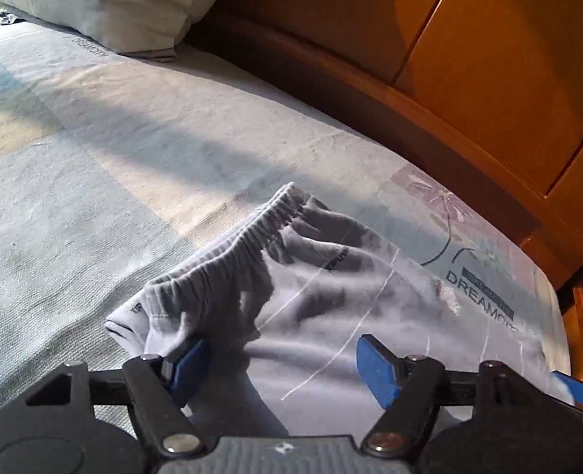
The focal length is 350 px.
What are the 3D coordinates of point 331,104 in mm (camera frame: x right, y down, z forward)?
(58, -191, 476)

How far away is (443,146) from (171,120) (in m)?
0.338

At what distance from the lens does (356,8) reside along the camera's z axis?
0.414 m

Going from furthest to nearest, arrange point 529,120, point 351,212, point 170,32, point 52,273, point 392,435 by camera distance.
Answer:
point 170,32
point 529,120
point 351,212
point 52,273
point 392,435

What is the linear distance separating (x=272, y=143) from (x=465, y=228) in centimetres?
23.1

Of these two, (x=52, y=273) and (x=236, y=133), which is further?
(x=236, y=133)

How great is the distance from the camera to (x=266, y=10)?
46.8 centimetres

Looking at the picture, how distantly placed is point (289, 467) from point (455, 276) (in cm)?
26.5

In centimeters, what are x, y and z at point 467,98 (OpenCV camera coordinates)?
(23.2, -18.5, 39.5)

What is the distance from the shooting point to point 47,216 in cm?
17.2

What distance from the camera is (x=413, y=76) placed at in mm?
419

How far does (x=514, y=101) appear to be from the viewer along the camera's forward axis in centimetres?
36.5

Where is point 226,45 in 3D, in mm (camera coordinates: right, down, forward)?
(-103, -313, 502)

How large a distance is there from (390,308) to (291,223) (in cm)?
7.2

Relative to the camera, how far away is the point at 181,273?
0.137 m

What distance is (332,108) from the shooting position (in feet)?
1.571

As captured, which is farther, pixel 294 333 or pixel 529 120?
pixel 529 120

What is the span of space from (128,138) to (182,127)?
0.053m

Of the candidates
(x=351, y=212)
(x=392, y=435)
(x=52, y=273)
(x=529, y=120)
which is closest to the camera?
(x=392, y=435)

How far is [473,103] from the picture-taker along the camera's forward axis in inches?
15.49

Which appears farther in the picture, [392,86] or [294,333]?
[392,86]

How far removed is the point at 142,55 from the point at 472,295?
48.1 cm

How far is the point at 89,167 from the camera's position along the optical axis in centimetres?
21.4
